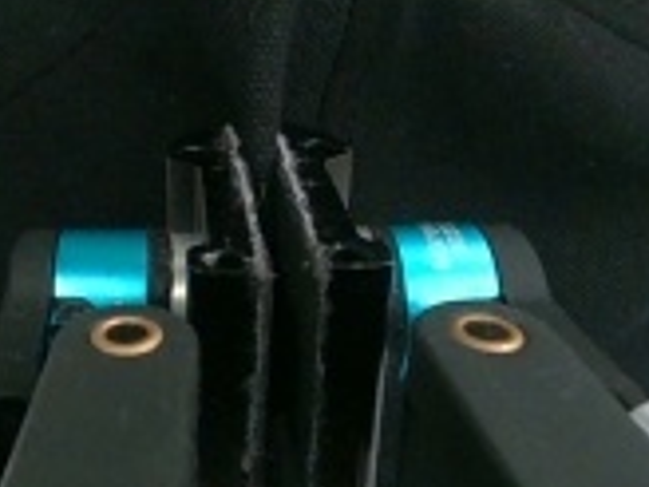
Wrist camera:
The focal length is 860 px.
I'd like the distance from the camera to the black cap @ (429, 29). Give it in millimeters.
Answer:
roughly 133 millimeters
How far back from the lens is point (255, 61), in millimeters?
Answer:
roughly 121 millimeters
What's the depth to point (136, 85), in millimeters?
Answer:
roughly 132 millimeters
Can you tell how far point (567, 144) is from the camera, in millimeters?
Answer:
roughly 141 millimeters
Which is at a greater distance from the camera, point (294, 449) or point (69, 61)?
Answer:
point (69, 61)
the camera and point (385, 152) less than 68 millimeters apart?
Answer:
no
